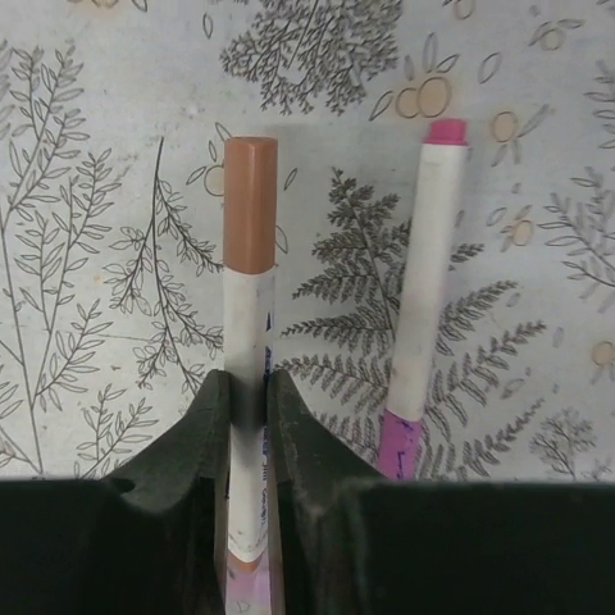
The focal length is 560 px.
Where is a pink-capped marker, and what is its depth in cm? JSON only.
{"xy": [441, 167], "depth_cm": 15.8}
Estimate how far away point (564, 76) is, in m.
0.162
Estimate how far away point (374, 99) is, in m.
0.159
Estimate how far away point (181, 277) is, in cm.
17.0
